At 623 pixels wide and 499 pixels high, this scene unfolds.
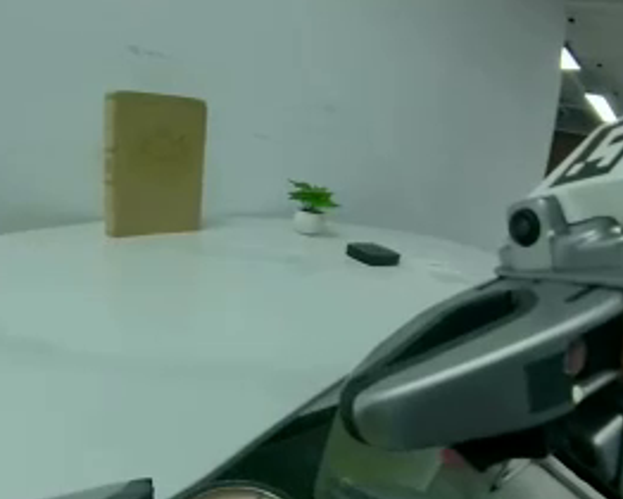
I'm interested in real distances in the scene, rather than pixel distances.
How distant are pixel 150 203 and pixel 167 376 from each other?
39.8cm

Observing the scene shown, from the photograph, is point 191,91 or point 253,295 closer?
point 253,295

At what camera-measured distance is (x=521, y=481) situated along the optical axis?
135.3 cm

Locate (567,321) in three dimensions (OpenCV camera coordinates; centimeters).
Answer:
(8.4, 2.1, 10.7)

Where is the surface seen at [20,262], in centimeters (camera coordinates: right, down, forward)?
(-37.1, 0.6, 36.7)

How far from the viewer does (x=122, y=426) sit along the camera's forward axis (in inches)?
6.54

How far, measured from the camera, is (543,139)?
1.68m

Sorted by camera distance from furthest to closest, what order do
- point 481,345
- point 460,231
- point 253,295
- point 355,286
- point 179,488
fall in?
point 460,231 → point 355,286 → point 253,295 → point 179,488 → point 481,345

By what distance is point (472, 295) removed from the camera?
170 mm

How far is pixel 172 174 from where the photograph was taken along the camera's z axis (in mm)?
557

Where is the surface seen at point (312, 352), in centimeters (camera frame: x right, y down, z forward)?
(0.3, 8.3, 28.3)

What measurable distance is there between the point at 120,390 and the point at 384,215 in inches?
38.82

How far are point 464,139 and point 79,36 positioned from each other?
3.888 feet

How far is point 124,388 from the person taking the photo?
0.649 feet

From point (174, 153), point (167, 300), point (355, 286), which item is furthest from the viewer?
point (174, 153)

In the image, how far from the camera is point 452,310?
0.17 meters

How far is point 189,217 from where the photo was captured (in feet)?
1.97

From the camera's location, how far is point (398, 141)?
1.05m

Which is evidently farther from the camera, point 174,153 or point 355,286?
point 174,153

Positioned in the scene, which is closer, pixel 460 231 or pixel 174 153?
pixel 174 153

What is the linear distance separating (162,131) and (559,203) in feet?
1.74

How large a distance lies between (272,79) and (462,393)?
0.79 meters

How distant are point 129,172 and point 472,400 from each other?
0.54 m
